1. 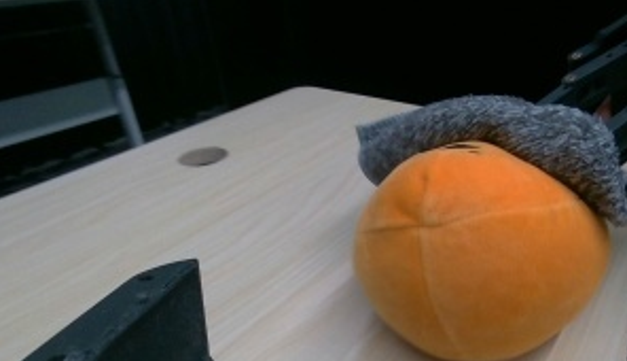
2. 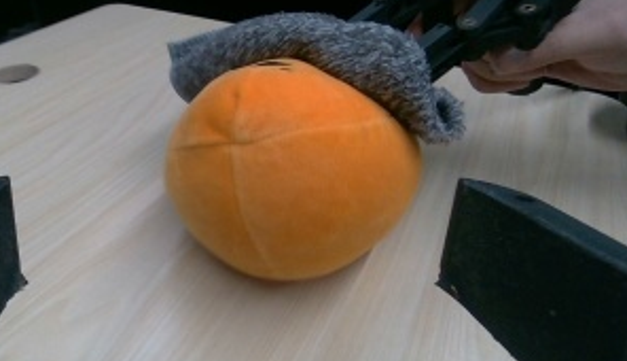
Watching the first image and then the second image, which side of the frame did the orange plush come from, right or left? Right.
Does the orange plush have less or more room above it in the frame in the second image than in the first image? Less.
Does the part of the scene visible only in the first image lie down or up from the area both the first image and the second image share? Up.
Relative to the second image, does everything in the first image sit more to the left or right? Right.
